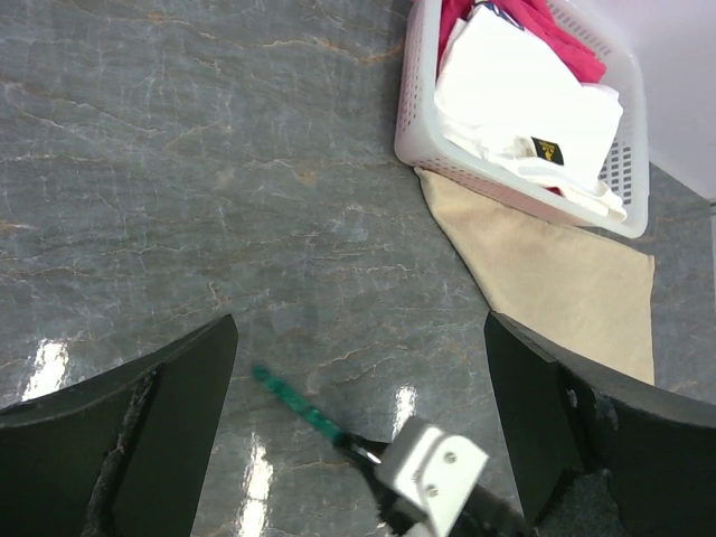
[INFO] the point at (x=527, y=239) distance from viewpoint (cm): 56
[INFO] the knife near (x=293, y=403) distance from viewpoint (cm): 38
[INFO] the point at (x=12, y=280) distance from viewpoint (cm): 29
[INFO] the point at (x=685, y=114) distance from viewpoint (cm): 67
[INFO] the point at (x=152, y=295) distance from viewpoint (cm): 34
